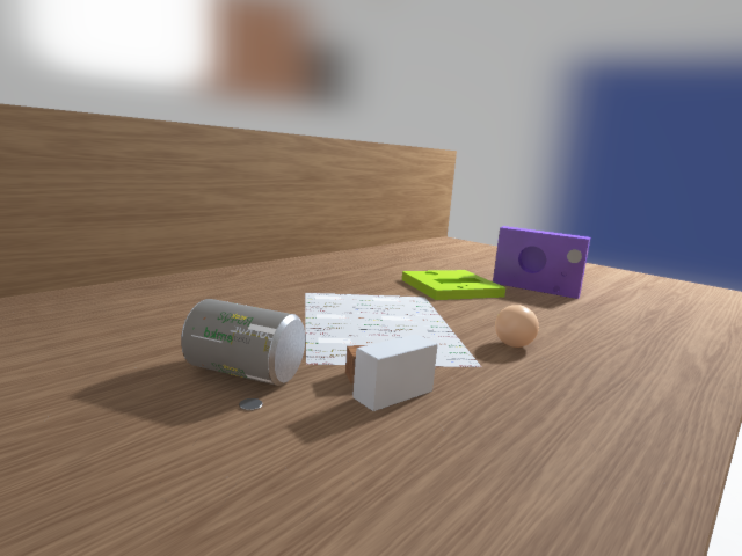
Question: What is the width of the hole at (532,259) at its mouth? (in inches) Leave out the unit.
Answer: 2.1

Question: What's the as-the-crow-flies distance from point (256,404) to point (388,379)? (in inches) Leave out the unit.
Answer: 5.0

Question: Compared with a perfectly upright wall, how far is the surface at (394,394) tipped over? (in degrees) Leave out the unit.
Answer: 0

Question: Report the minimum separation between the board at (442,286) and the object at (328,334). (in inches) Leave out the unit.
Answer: 0.4

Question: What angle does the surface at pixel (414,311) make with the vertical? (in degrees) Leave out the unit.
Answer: 90

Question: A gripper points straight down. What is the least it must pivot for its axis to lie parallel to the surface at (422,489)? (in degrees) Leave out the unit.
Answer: 90

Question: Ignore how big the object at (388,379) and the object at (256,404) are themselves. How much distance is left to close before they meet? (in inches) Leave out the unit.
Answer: 3.5

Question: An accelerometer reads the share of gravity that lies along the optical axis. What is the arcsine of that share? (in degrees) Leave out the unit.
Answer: 14

